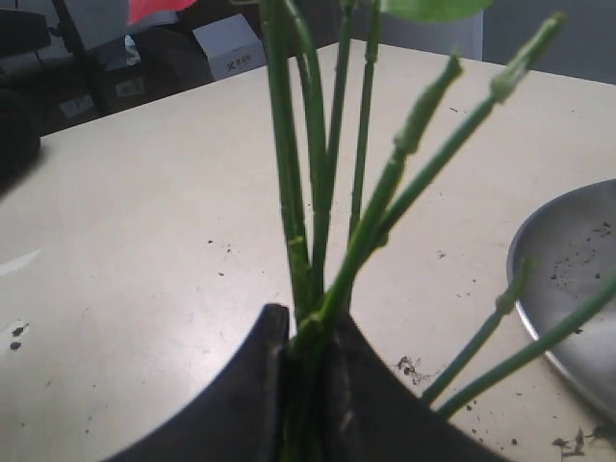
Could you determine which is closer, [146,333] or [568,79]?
[146,333]

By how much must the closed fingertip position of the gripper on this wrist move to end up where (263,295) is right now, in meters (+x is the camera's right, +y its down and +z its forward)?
(-0.031, 0.028, 0.221)

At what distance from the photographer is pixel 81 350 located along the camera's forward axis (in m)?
0.326

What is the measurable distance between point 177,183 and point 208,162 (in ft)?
0.173

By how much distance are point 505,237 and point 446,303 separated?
0.273 ft

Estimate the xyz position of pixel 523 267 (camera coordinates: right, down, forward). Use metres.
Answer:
(0.133, 0.034, 0.294)

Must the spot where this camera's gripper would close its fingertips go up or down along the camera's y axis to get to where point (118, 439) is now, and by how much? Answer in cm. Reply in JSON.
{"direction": "down", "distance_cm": 9.3}

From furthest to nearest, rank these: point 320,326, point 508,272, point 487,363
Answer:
1. point 508,272
2. point 487,363
3. point 320,326

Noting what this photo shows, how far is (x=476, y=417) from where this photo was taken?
0.235 meters

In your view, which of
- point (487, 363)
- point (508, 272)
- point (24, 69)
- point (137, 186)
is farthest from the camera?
point (24, 69)

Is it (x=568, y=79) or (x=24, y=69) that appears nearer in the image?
(x=568, y=79)

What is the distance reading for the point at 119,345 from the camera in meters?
0.324

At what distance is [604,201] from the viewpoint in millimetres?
349

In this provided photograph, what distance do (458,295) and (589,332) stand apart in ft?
0.240

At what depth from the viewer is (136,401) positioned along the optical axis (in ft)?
0.923

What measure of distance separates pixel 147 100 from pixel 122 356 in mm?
1741

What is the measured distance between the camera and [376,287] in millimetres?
327

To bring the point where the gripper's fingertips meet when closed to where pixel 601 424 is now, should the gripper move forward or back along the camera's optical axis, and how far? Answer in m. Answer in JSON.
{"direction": "forward", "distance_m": 0.100}

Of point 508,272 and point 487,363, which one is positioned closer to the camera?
point 487,363

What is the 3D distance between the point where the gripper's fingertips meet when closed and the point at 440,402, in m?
0.156

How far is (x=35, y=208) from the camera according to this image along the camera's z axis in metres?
0.537

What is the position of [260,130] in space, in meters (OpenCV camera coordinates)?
(-0.061, -0.107, 0.621)

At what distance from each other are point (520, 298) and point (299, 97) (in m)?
0.495

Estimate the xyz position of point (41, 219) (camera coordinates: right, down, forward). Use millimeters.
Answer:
(-282, 9, 509)

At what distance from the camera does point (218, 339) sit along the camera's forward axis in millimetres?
312

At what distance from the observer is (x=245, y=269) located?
371 millimetres

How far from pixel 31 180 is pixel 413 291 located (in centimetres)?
52.3
